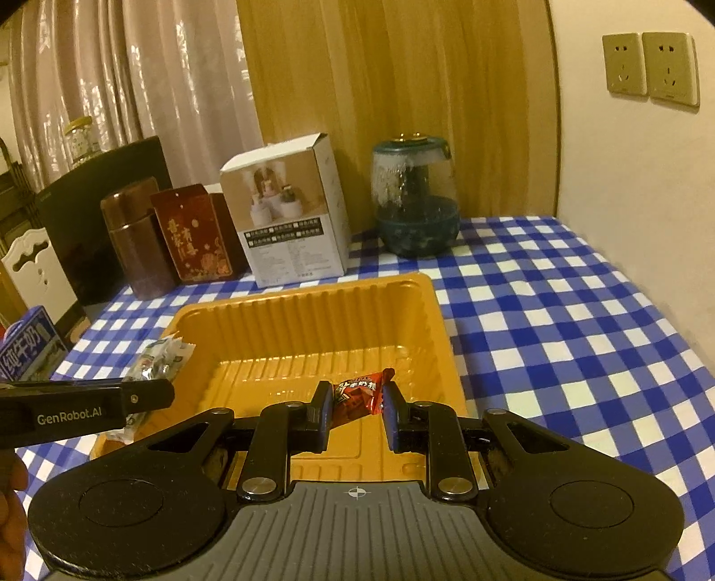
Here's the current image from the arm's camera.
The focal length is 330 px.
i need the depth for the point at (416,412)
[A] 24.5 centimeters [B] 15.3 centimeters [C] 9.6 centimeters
C

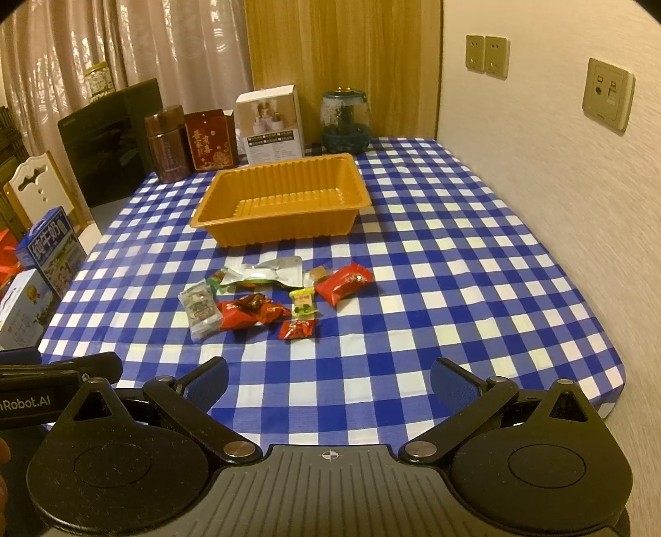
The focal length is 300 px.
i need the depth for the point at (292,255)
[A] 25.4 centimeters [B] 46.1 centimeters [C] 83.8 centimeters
B

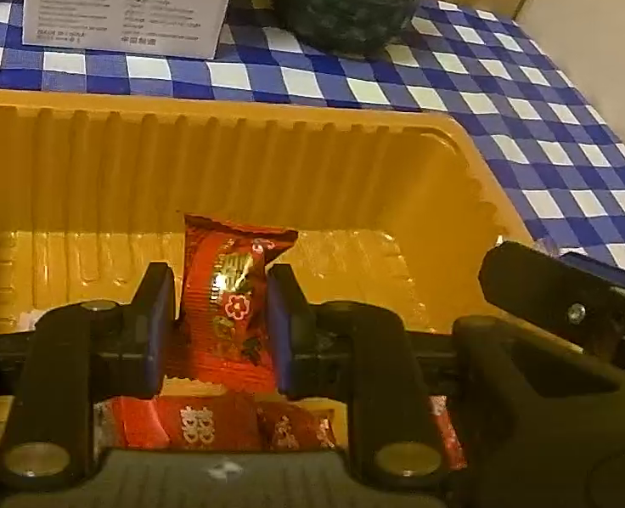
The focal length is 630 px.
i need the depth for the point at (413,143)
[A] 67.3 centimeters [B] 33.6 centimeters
B

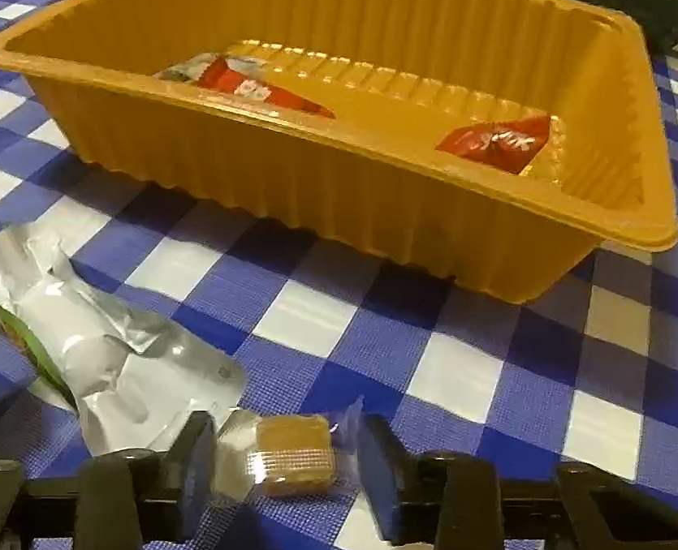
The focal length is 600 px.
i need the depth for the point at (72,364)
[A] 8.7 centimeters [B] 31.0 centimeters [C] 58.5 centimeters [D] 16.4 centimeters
D

